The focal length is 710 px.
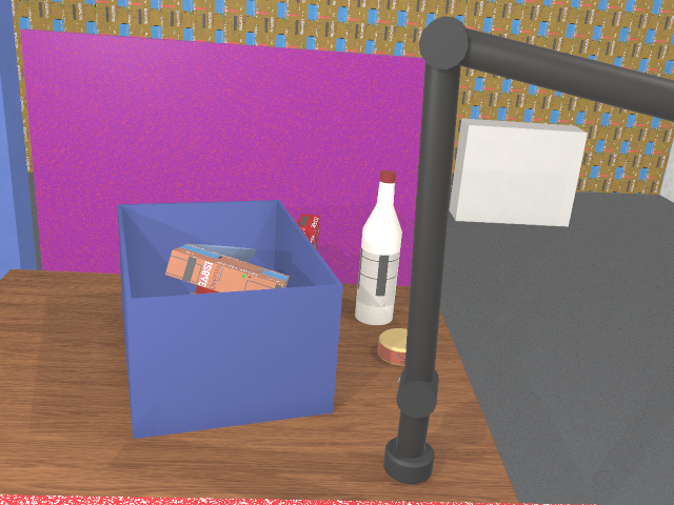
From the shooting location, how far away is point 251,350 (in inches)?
40.07

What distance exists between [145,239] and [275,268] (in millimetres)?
257

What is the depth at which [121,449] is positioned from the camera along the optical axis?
990mm

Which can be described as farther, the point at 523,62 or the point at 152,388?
the point at 152,388

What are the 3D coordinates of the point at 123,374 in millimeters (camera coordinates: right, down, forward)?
(-351, 200, 1168)

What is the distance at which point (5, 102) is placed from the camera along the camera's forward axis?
207.6 centimetres

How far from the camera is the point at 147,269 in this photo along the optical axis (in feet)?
4.40

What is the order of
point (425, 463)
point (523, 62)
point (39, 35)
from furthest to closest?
point (39, 35) > point (425, 463) > point (523, 62)

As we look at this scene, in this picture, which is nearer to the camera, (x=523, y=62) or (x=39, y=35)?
(x=523, y=62)

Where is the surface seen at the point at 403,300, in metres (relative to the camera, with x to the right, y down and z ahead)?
(0.143, 0.102, 1.504)

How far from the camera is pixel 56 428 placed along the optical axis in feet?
3.36

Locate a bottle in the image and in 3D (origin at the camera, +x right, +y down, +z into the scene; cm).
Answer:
(379, 258), at (8.1, 1.1, 133.6)

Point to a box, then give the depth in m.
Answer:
(220, 270), 1.056 m

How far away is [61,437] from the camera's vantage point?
1.01m

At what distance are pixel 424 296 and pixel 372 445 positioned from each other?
289 millimetres

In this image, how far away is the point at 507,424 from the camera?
7.651 ft

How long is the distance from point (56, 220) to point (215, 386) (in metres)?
0.88

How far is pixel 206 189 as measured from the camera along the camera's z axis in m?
1.69

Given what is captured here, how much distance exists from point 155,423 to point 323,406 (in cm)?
25.3
